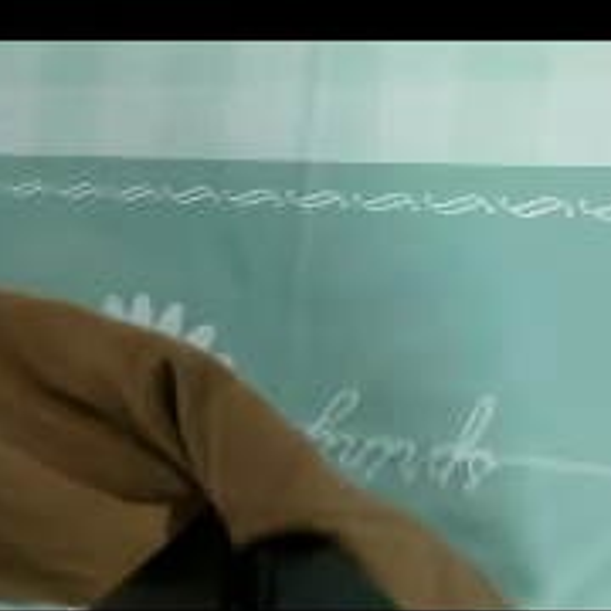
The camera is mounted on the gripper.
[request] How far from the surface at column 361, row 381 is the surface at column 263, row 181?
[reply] 120 millimetres
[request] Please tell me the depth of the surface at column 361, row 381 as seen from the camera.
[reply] 403 millimetres
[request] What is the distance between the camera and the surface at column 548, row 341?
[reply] 382 millimetres
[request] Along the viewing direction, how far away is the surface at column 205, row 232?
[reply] 430 millimetres
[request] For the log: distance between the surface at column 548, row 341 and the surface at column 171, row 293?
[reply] 198 millimetres
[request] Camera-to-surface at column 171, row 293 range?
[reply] 432 millimetres
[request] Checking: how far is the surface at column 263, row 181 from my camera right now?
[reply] 424 millimetres
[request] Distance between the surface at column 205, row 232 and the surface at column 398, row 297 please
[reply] 112 millimetres
